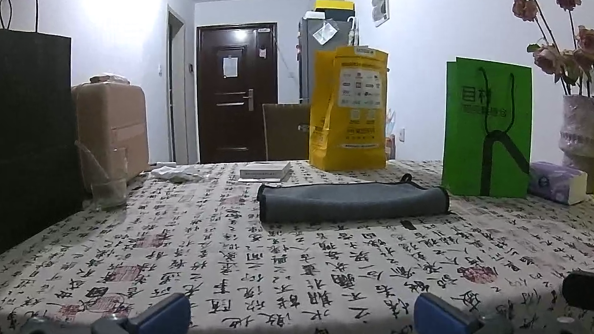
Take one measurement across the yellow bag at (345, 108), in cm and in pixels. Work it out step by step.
True size: about 20.0 cm
Opposite edges: (310, 108), (386, 109)
Size in pixels = sqrt((386 - 310)^2 + (109 - 108)^2) = 76 px
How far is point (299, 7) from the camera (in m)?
4.55
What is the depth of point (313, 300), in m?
0.30
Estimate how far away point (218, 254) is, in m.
0.40
